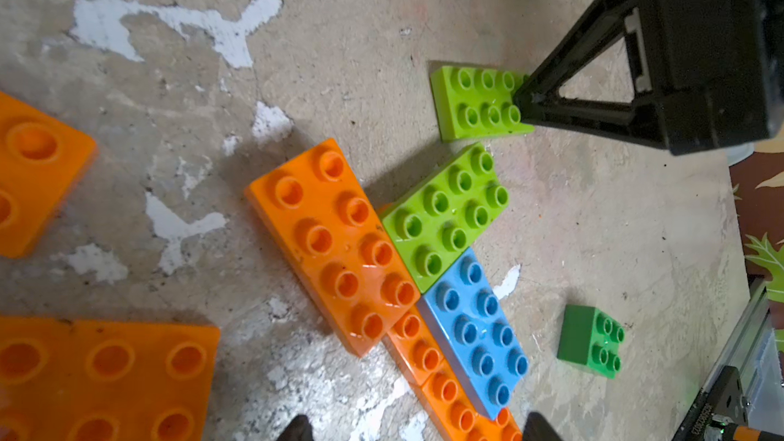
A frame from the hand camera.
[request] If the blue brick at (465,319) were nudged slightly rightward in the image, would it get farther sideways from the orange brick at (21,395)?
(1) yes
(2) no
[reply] (1) yes
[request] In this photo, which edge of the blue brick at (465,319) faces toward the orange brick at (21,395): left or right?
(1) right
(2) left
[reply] (2) left
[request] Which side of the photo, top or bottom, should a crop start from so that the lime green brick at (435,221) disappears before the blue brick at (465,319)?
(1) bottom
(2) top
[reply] (2) top
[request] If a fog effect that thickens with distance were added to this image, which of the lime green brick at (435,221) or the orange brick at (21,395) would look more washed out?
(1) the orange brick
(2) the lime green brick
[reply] (2) the lime green brick
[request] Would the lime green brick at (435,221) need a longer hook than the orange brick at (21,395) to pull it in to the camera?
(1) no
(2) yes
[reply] (2) yes
